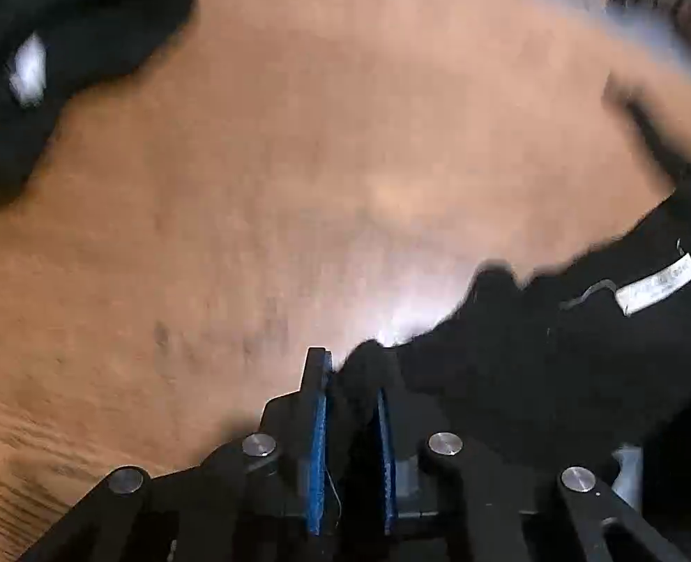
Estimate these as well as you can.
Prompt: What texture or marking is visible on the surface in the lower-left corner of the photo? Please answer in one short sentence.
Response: The surface shows streaked wood grain.

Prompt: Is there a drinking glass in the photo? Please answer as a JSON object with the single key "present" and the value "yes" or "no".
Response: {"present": "no"}

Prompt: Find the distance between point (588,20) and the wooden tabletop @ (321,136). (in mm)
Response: about 488 mm

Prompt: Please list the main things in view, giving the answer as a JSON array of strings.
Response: ["wooden surface", "black fabric with a white tag", "black fabric item with a white patch", "black gripper with blue pads"]

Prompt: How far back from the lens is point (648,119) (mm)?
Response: about 376 mm

